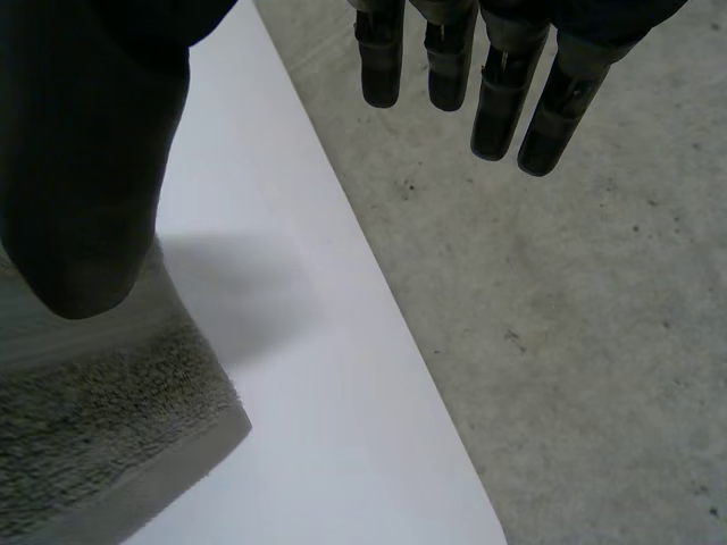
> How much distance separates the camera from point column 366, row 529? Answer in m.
0.325 m
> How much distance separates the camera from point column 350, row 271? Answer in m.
0.487 m
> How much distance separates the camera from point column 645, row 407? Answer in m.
0.453 m
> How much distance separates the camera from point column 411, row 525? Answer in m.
0.373 m
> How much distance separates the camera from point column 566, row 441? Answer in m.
0.487 m
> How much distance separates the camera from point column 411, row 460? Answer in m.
0.422 m
